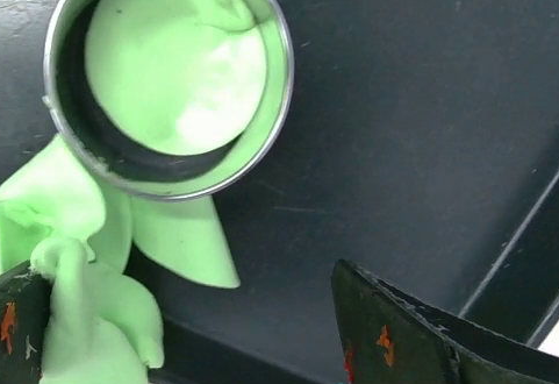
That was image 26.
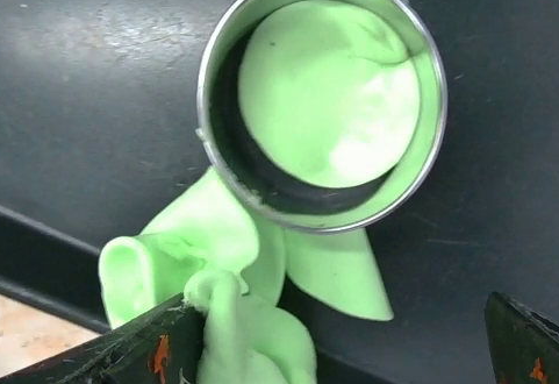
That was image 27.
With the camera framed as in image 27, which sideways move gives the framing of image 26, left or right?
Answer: right
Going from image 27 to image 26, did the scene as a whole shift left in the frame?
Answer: yes
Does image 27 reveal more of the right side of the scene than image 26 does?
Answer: no
